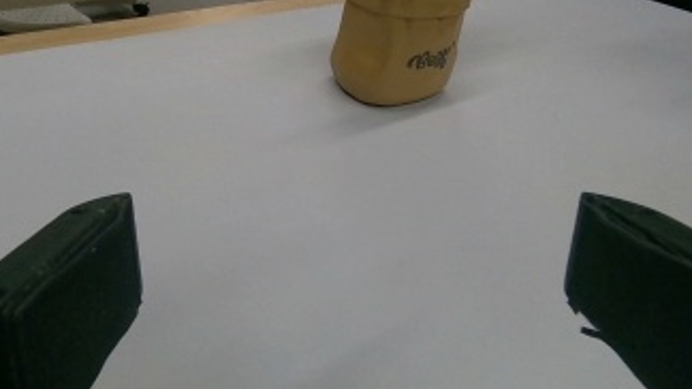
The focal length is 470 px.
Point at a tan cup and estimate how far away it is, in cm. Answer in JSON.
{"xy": [396, 39], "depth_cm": 28.0}
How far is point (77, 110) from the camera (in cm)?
28.7
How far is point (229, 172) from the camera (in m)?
0.25
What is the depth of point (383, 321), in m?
0.18
